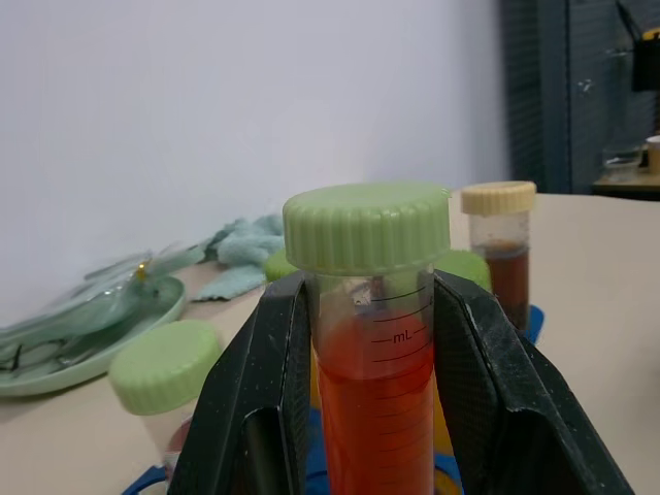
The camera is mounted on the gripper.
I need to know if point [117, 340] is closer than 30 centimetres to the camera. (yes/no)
no
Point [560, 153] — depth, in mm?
1002 millimetres
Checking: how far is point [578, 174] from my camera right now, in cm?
102.4 centimetres
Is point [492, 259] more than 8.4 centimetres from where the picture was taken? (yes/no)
yes
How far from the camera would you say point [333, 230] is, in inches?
3.0 inches
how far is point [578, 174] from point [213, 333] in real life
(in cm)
113.2 centimetres
